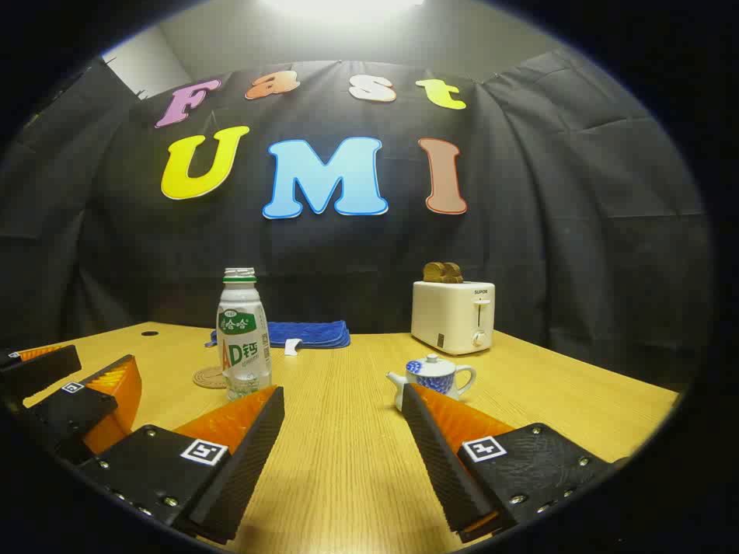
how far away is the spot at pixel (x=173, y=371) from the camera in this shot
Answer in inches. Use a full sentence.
The estimated depth of the spot at pixel (x=173, y=371) from the camera is 12.3 inches.

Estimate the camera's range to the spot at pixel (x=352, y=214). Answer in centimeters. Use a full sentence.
The range from the camera to the spot at pixel (x=352, y=214) is 69.0 centimeters.

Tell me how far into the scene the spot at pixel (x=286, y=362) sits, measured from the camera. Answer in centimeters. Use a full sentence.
The range from the camera to the spot at pixel (x=286, y=362) is 43.9 centimeters.

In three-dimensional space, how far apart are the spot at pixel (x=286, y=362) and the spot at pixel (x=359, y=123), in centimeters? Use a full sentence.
A string stretched from the spot at pixel (x=286, y=362) to the spot at pixel (x=359, y=123) would measure 87.0 centimeters.

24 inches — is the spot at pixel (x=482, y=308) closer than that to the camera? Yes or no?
yes

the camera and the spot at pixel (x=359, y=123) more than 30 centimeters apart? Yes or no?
yes

